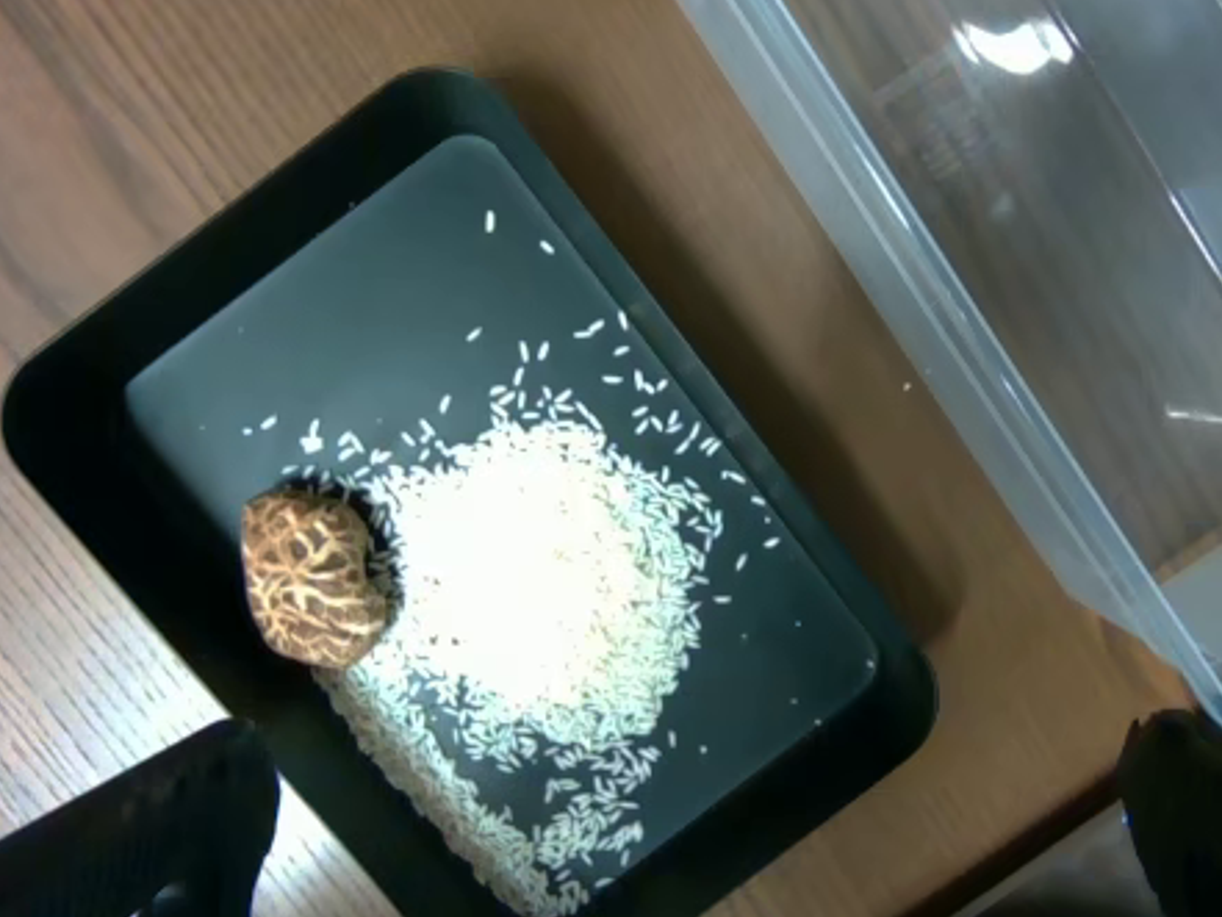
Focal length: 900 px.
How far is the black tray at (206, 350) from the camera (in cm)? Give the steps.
True size ~ 28.5 cm
Edges: (211, 219), (724, 891)
Size in the image = sqrt((724 - 211)**2 + (891 - 219)**2) = 845 px
Distance = focal length * true size / size in the image = 900 * 28.5 / 845 = 30.4 cm
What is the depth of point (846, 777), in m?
0.32
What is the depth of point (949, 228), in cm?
32.6
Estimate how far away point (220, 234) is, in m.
0.29
